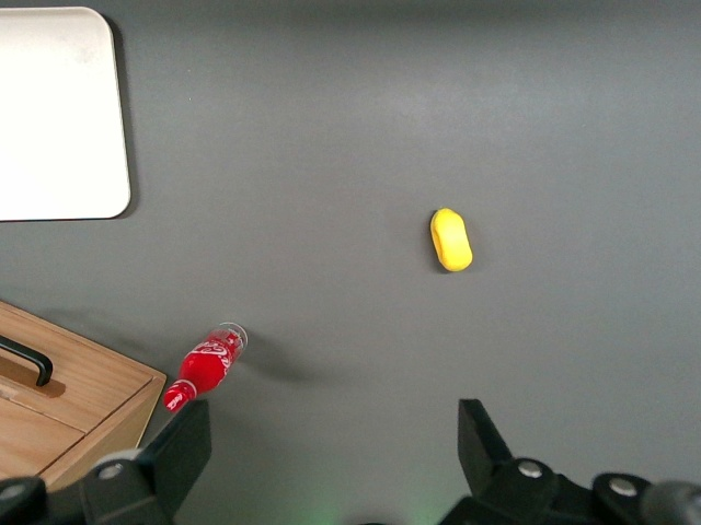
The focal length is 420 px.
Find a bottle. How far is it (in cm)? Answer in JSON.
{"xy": [210, 360], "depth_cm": 50.7}
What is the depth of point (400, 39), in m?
0.55
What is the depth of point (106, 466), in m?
0.10
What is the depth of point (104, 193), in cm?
57.9
